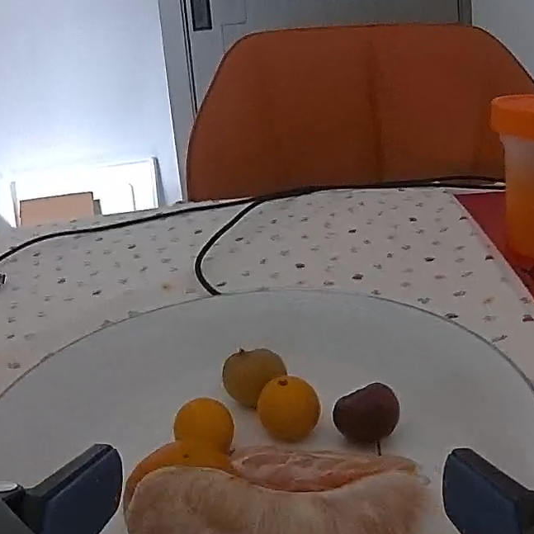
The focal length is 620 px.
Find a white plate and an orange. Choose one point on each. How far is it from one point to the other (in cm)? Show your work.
White plate: pixel (117, 386), depth ≈ 26.4 cm
Orange: pixel (286, 404), depth ≈ 24.2 cm
Offset across the image ≈ 7.4 cm
Depth offset = 26.4 - 24.2 = 2.2 cm
Straight-line distance = sqrt(offset across the image^2 + depth offset^2) = sqrt(7.4^2 + 2.2^2) = 7.7 cm
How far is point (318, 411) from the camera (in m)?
0.247
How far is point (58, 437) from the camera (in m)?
0.236
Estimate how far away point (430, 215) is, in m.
0.500
